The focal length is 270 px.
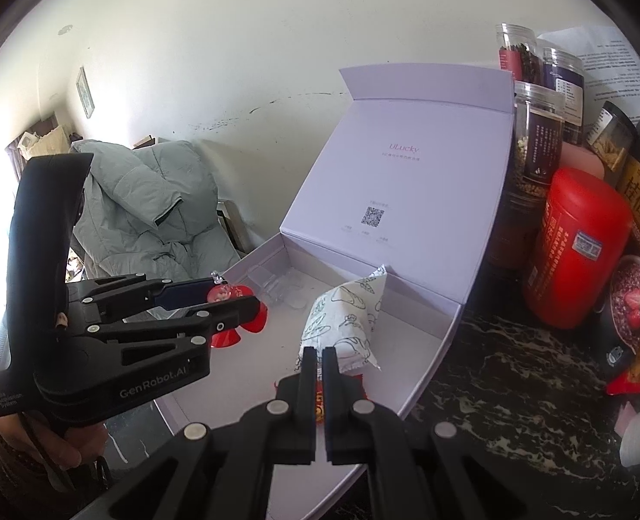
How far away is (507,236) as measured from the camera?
243 millimetres

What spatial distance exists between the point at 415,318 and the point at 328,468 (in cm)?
15.8

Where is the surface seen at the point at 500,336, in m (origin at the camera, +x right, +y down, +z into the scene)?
(0.185, 0.073, 0.217)

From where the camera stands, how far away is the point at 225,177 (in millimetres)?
779

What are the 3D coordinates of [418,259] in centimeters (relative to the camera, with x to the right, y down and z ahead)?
(8.6, -0.2, 22.0)

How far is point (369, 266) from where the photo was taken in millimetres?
246

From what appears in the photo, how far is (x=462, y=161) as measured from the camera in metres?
0.223

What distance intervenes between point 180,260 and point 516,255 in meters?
0.790

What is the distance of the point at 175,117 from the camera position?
722 mm

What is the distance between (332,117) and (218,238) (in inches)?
21.62

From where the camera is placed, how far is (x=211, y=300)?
0.162 meters

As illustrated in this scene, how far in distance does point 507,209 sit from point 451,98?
0.144 meters

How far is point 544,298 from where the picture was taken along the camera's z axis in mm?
199

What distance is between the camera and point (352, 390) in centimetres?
8.5

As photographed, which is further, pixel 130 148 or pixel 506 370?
pixel 130 148

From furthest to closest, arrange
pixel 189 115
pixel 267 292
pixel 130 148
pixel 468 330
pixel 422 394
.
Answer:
pixel 130 148 → pixel 189 115 → pixel 267 292 → pixel 468 330 → pixel 422 394

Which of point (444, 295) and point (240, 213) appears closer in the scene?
point (444, 295)

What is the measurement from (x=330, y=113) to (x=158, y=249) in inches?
22.43

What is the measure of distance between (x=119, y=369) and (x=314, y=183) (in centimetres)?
28.5

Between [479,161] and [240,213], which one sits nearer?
[479,161]

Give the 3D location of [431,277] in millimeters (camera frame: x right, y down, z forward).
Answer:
(94, 13, 209)

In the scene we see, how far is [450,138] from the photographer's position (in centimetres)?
23.7

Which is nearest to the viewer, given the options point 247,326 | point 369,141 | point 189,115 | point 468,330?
point 247,326
